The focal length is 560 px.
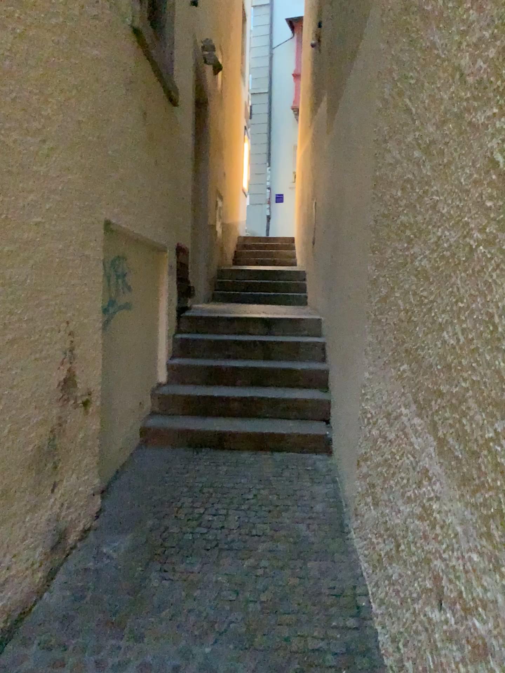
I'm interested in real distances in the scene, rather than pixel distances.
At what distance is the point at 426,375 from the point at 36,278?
1418 millimetres

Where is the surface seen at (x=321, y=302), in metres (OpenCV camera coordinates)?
(0.58, -0.23, 4.69)

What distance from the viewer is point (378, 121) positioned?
2.36 metres

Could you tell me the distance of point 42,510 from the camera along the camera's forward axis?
220 cm

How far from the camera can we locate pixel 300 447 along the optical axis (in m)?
3.93

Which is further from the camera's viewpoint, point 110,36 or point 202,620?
point 110,36

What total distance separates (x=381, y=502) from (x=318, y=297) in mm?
3126

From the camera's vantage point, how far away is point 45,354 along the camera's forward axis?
2.17 meters

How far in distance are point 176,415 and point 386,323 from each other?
2.46 meters

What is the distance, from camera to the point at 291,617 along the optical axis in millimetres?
2051

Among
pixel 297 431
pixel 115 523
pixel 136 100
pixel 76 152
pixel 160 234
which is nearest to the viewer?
pixel 76 152

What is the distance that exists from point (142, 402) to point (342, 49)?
283 centimetres

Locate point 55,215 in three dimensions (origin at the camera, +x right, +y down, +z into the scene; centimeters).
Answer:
(-77, -45, 220)

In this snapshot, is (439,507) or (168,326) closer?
(439,507)

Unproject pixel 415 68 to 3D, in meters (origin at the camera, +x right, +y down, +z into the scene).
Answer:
(0.50, -0.80, 1.71)

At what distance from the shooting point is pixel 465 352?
47.0 inches

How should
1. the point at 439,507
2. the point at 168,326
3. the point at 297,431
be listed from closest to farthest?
the point at 439,507, the point at 297,431, the point at 168,326

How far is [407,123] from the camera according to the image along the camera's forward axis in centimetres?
181

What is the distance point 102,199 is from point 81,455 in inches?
50.0

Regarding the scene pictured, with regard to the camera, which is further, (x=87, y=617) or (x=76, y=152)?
(x=76, y=152)

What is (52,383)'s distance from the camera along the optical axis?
88.9 inches

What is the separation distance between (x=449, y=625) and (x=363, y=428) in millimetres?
1281

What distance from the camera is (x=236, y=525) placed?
2.75 m
